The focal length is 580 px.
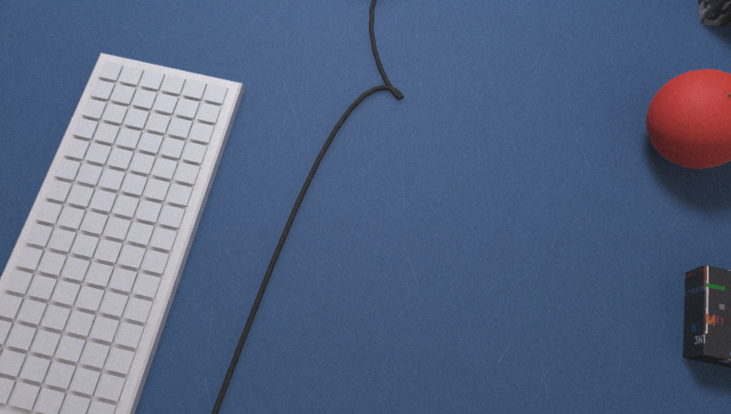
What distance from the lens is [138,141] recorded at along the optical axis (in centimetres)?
47.9

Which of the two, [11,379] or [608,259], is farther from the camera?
[608,259]

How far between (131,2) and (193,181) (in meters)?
0.205

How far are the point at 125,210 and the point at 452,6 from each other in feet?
1.147

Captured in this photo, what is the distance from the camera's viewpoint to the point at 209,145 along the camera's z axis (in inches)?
18.97

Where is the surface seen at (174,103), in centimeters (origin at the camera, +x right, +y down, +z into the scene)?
(-16.2, -8.8, 49.0)

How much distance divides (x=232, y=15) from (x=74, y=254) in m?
0.256

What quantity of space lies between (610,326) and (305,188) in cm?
26.9

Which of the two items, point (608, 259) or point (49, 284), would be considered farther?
point (608, 259)

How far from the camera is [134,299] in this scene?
43.5 cm

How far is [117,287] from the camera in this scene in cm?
43.8

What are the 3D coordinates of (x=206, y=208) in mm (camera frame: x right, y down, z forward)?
(-132, 1, 478)

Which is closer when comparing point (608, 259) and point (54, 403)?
point (54, 403)

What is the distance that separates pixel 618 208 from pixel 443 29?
0.226m

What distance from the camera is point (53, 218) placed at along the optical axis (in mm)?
454

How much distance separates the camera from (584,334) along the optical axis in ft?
1.487

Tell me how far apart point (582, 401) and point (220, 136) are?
0.356 metres

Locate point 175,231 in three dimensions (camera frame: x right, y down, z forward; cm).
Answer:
(-15.0, 1.9, 45.3)

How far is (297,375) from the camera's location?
0.437 metres

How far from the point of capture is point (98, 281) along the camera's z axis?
439 millimetres

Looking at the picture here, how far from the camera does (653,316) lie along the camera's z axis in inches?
18.09
